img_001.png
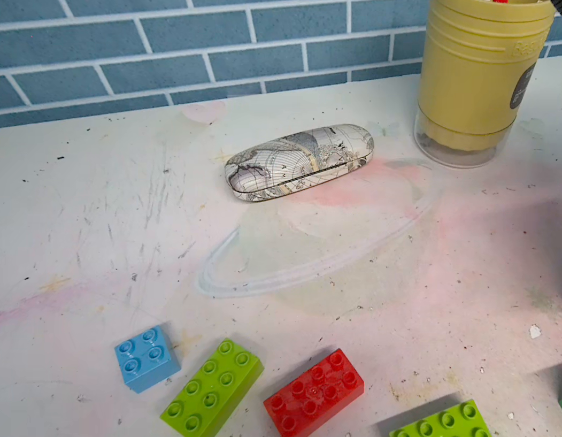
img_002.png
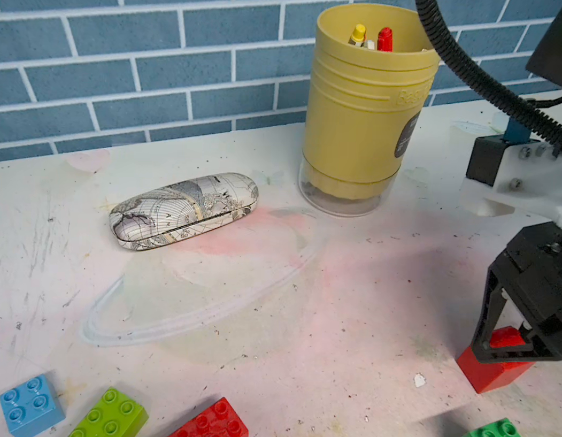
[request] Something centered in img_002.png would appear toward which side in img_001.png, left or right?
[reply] right
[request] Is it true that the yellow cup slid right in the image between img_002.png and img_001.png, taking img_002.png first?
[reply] yes
